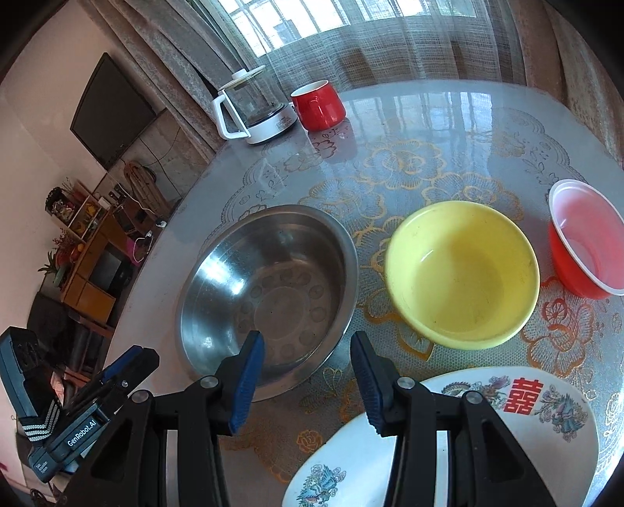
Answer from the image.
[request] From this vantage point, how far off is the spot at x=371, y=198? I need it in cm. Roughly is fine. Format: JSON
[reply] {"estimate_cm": 26}
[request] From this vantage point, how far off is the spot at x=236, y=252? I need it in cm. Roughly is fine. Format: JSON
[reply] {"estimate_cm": 24}
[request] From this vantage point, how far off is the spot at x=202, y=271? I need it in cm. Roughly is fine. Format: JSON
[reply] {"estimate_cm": 23}
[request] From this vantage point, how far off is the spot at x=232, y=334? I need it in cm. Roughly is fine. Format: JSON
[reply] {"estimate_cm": 23}
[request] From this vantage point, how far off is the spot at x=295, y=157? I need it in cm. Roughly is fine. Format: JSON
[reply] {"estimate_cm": 38}
